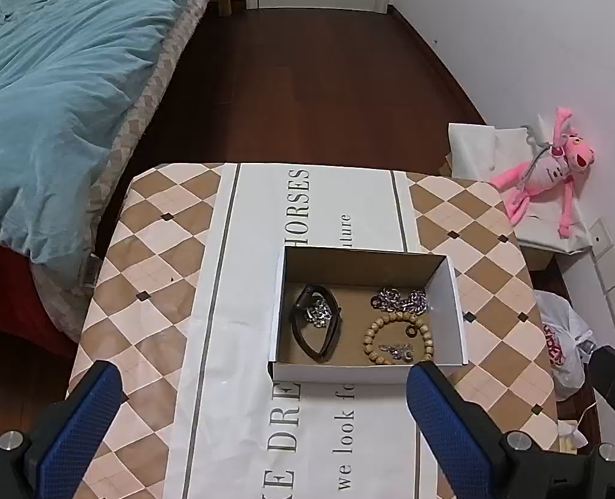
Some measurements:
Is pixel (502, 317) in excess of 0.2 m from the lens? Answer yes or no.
Yes.
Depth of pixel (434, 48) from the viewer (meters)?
1.60 m.
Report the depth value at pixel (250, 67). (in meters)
1.53 m.
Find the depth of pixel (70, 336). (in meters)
0.51 m.
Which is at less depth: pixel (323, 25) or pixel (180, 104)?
Pixel (180, 104).
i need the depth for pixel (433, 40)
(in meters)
1.59 m.
